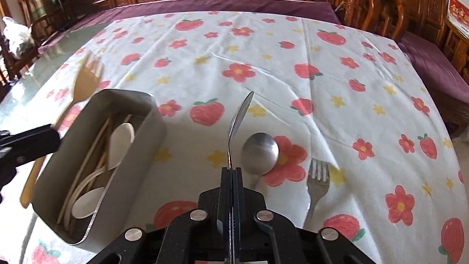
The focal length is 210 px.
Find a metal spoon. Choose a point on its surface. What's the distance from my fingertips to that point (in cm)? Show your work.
Where the fingertips would meet: at (232, 180), depth ~ 12.9 cm
Metal spoon: at (261, 149), depth ~ 23.6 cm
Ahead = object depth - fingertip depth = 23.6 - 12.9 = 10.7 cm
Right of the fingertips ~ 3.4 cm
Down from the fingertips ~ -0.7 cm
Straight-line distance = sqrt(ahead**2 + right**2 + down**2) = sqrt(10.7**2 + 3.4**2 + (-0.7)**2) = 11.2 cm
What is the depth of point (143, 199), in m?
0.21
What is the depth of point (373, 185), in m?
0.20
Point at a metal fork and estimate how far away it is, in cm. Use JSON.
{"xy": [318, 178], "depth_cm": 22.0}
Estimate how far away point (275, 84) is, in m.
0.33
